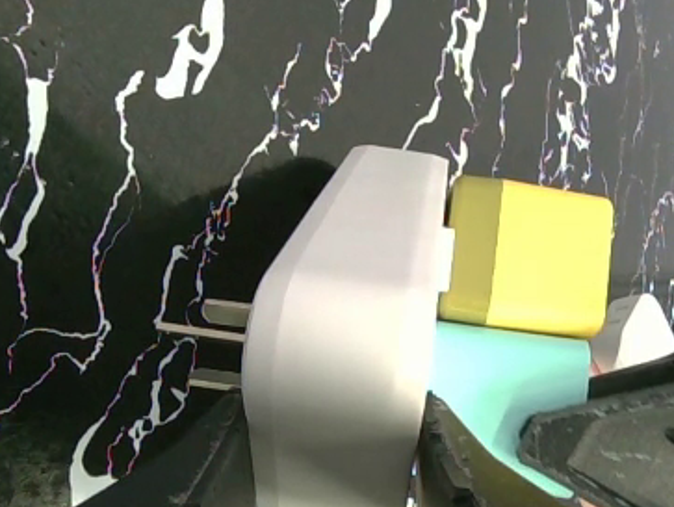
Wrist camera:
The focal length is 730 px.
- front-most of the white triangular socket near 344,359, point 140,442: white triangular socket near 344,359
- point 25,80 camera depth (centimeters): 16.0
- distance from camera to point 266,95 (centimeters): 21.6
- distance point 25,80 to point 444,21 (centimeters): 18.1
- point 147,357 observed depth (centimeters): 17.9
